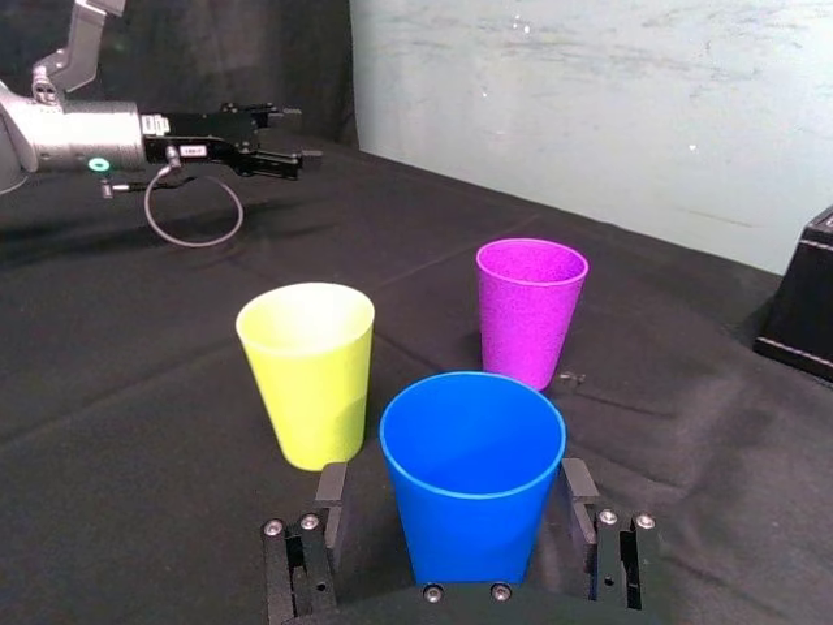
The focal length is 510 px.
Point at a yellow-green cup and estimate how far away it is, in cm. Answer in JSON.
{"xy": [305, 332], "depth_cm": 27.1}
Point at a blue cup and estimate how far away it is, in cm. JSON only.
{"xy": [473, 439], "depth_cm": 21.1}
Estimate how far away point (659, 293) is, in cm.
43.3
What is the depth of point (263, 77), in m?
0.897
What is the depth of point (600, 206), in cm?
86.6
